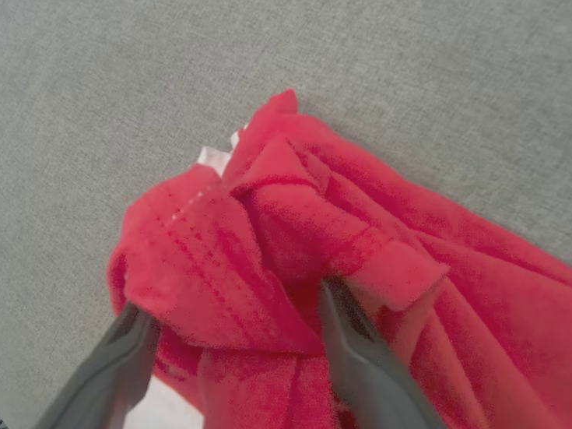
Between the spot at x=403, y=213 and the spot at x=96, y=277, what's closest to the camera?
the spot at x=403, y=213
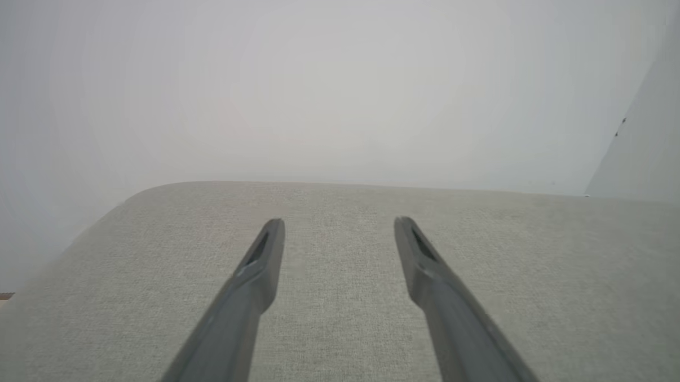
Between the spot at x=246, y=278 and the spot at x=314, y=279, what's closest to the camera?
the spot at x=246, y=278
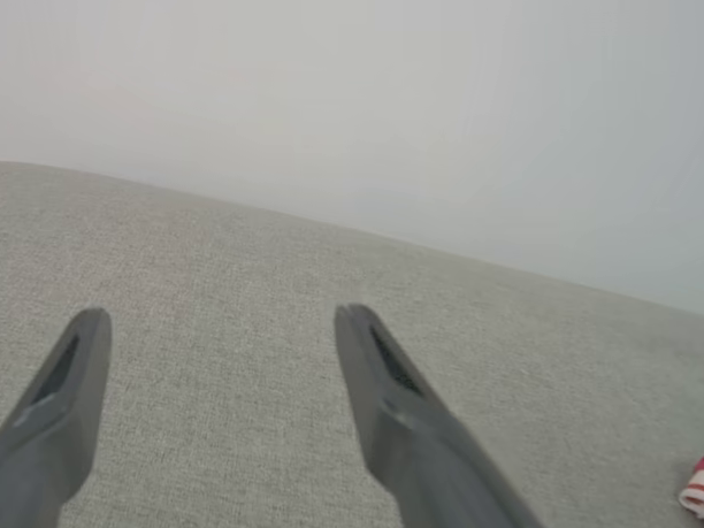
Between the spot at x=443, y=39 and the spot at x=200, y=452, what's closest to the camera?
the spot at x=200, y=452
